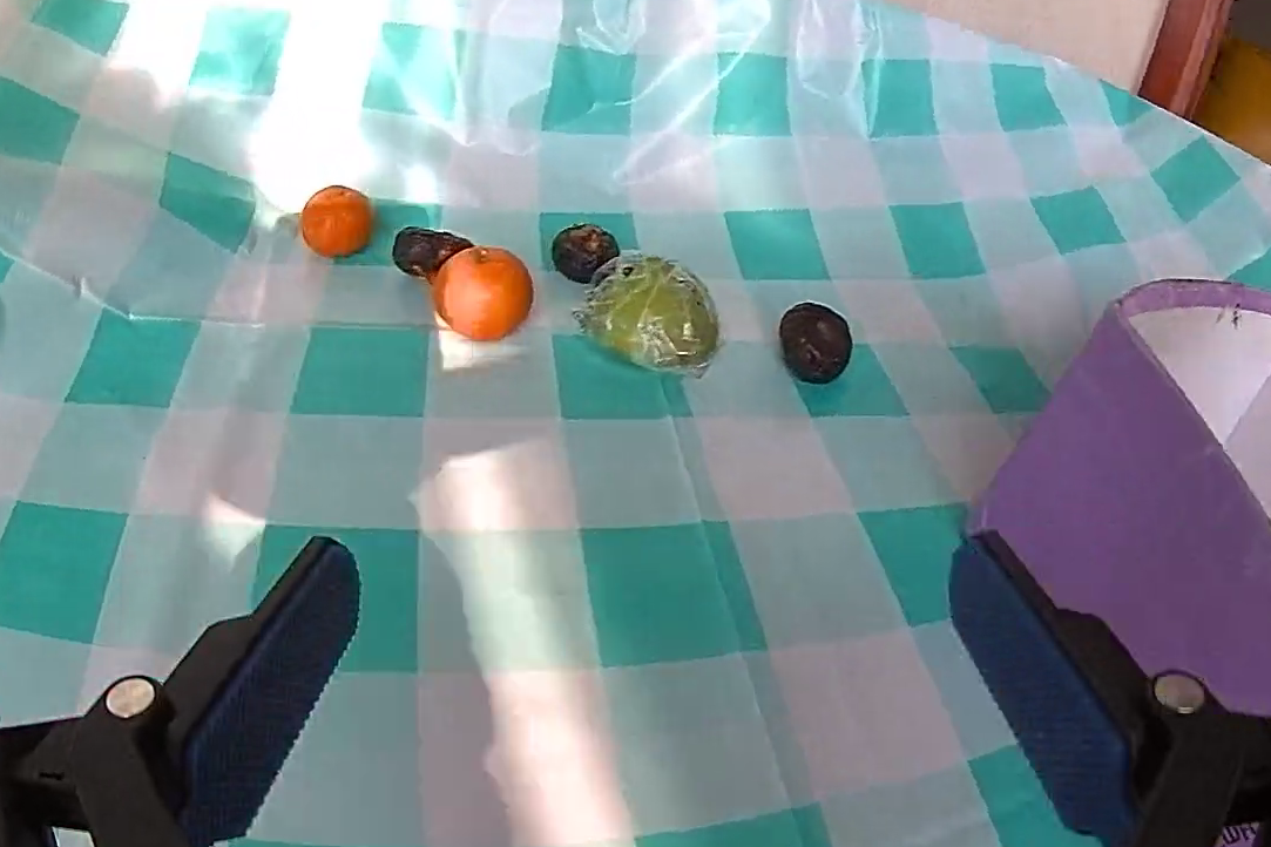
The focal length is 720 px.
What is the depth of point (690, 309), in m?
0.326
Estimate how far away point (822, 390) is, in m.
0.341
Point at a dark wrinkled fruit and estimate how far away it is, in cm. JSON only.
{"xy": [812, 334], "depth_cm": 33.6}
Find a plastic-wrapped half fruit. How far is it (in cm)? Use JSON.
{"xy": [649, 313], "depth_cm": 32.1}
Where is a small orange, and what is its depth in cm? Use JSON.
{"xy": [480, 292], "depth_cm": 30.8}
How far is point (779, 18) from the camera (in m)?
0.444
